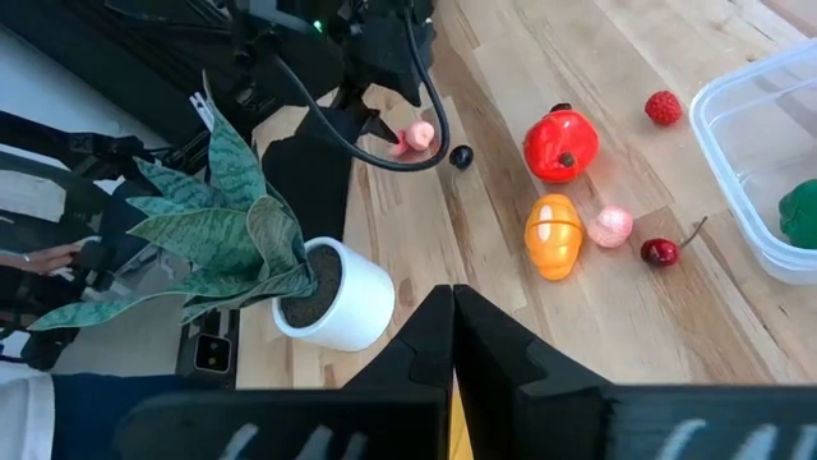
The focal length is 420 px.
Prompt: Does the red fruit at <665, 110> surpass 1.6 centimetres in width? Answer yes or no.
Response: Yes.

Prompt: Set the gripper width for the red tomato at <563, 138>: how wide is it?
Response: 5.9 centimetres.

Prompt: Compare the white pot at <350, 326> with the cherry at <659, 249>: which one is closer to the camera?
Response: The cherry.

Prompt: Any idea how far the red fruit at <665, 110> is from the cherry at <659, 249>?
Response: 12.2 centimetres.

